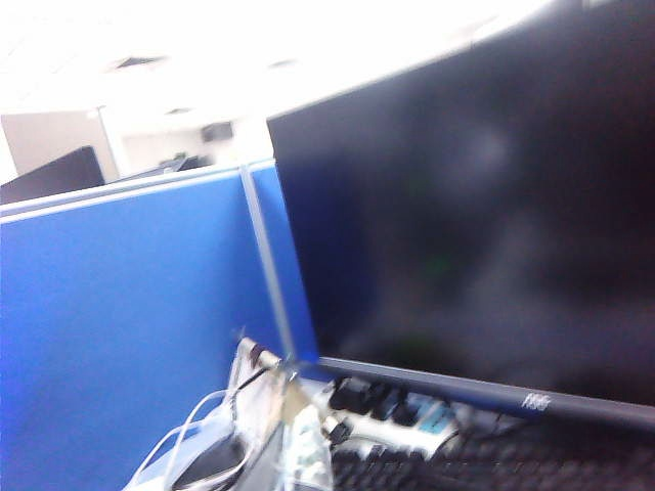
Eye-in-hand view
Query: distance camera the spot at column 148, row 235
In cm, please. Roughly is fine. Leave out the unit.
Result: 74
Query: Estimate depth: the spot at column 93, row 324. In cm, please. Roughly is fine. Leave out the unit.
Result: 67
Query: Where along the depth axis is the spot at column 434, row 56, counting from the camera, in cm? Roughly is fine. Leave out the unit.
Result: 46
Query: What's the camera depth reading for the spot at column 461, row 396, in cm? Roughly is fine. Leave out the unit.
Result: 70
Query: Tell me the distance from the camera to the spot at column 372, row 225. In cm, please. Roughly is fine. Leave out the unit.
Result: 56
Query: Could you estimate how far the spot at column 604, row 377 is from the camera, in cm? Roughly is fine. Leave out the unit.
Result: 44
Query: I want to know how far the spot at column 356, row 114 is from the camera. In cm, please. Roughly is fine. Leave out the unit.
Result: 53
